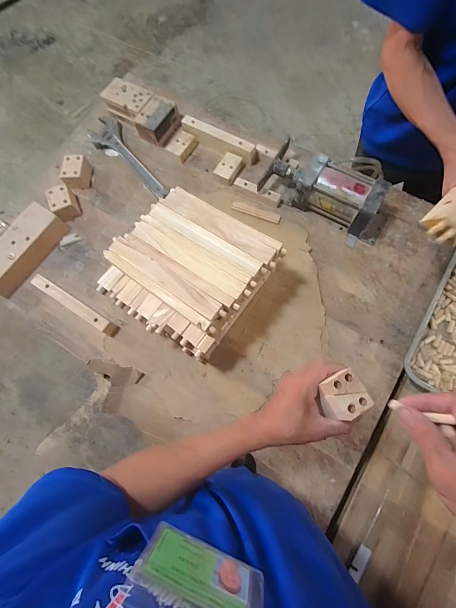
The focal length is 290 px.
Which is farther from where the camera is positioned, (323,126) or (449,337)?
(323,126)

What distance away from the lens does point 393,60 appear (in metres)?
0.562

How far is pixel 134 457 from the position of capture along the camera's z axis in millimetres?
392

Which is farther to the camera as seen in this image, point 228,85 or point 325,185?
point 228,85

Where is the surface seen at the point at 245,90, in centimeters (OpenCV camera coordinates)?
(11.8, -141.7, 195.0)

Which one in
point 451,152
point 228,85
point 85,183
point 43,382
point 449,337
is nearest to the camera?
point 451,152

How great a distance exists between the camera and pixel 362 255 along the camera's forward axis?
703mm

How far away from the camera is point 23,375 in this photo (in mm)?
1628

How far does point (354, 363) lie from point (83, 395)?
128.5 centimetres

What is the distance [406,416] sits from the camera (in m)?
0.303

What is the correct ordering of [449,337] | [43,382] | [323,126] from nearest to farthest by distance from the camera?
[449,337] → [43,382] → [323,126]

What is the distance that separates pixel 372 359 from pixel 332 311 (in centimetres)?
12.9

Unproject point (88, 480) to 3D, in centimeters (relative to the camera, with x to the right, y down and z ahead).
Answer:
(-15.9, 20.1, 33.4)

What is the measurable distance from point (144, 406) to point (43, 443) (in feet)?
3.655

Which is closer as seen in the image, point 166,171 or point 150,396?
point 150,396

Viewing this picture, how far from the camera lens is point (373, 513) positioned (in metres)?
0.563

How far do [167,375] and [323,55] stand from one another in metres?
2.414

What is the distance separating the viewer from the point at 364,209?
2.058ft

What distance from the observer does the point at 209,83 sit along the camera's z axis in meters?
1.951

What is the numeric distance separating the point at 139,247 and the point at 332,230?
0.466m

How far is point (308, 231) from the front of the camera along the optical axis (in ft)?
2.380

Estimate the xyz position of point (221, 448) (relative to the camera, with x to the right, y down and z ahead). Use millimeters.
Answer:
(-9, 199, 404)

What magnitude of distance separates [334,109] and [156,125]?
57.07 inches
